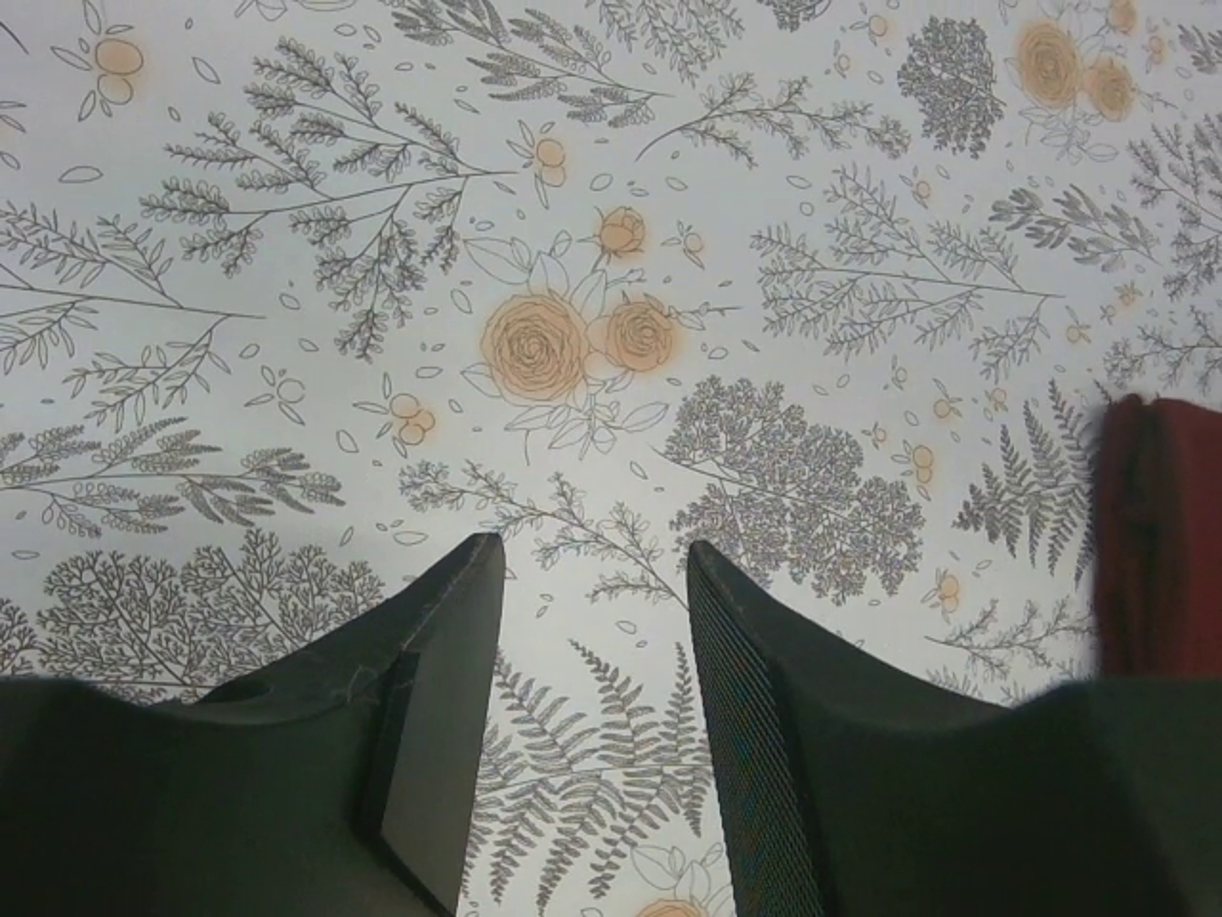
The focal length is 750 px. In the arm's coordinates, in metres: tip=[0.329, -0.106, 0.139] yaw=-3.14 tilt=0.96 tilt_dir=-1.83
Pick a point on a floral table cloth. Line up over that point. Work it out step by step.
Floral table cloth: pixel (604, 281)
Spot straight below the gripper: (472, 527)
Error right in the picture ≈ 0.048 m
Error up in the picture ≈ 0.091 m
Picture right, in the arm's axes = (cos(yaw), sin(yaw)) = (cos(-3.14), sin(-3.14)) = (-1.000, -0.002)
Picture up, in the arm's axes = (-sin(yaw), cos(yaw)) = (0.002, -1.000)
Move = error right · picture right + error up · picture up = 0.048 · (-1.000, -0.002) + 0.091 · (0.002, -1.000) = (-0.048, -0.091) m
New position = tip + move = (0.329, -0.106) + (-0.048, -0.091) = (0.281, -0.197) m
Length of the move = √((-0.048)² + (-0.091)²) = 0.103 m
Lined up before moving (within 0.02 m)? 0.103 ≥ 0.02, so no
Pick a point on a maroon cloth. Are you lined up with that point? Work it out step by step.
Maroon cloth: pixel (1159, 449)
Spot straight below the gripper: (472, 527)
Error right in the picture ≈ 0.285 m
Error up in the picture ≈ 0.033 m
Picture right, in the arm's axes = (cos(yaw), sin(yaw)) = (cos(-3.14), sin(-3.14)) = (-1.000, -0.002)
Picture up, in the arm's axes = (-sin(yaw), cos(yaw)) = (0.002, -1.000)
Move = error right · picture right + error up · picture up = 0.285 · (-1.000, -0.002) + 0.033 · (0.002, -1.000) = (-0.285, -0.034) m
New position = tip + move = (0.329, -0.106) + (-0.285, -0.034) = (0.044, -0.140) m
Length of the move = √((-0.285)² + (-0.034)²) = 0.287 m
Lined up (within 0.02 m)? 0.287 ≥ 0.02, so no
